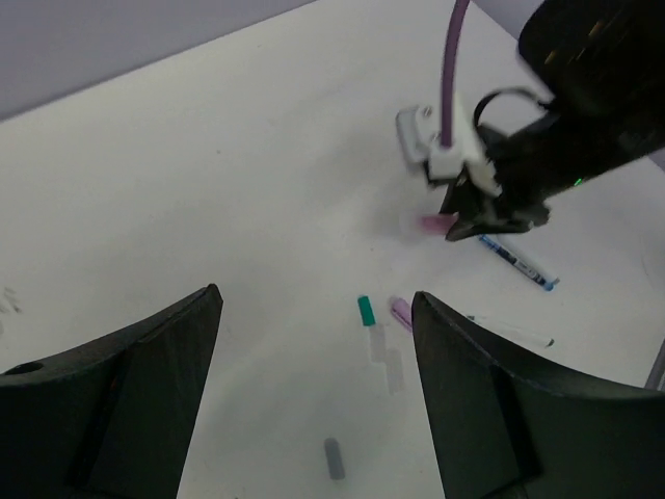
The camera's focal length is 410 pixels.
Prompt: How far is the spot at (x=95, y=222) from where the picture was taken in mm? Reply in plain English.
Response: The distance from the camera to the spot at (x=95, y=222) is 391 mm.

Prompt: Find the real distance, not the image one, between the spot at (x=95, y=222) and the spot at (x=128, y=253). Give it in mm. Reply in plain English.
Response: Measured point to point, the spot at (x=95, y=222) and the spot at (x=128, y=253) are 45 mm apart.

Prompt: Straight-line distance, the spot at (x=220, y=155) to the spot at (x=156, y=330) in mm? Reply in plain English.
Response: The vector from the spot at (x=220, y=155) to the spot at (x=156, y=330) has a length of 392 mm.

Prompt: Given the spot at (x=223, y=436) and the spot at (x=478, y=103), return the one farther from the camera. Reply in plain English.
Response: Of the spot at (x=223, y=436) and the spot at (x=478, y=103), the camera is farther from the spot at (x=478, y=103).

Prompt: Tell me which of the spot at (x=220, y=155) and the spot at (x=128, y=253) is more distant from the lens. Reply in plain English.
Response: Ranking the spot at (x=220, y=155) and the spot at (x=128, y=253) by depth, the farther comes out as the spot at (x=220, y=155).

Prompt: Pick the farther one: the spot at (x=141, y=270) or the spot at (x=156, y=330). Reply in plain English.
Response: In terms of distance to the camera, between the spot at (x=141, y=270) and the spot at (x=156, y=330) the larger belongs to the spot at (x=141, y=270).

